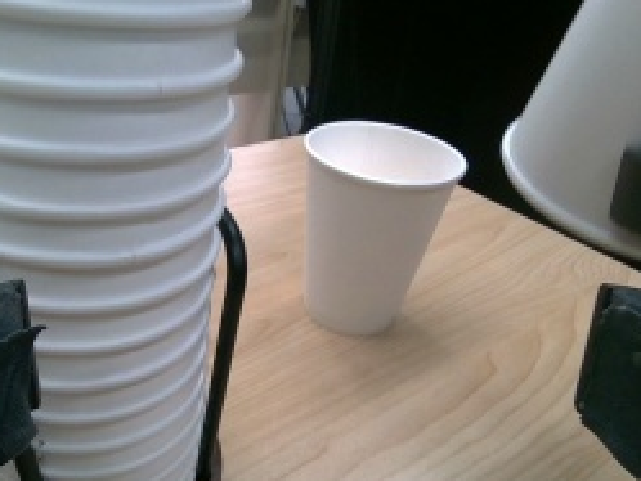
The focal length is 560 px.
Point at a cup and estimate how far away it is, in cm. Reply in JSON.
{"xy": [400, 160], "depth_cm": 34.4}
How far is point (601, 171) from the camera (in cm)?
16.0
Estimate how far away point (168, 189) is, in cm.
13.9
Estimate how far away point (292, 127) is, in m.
2.114
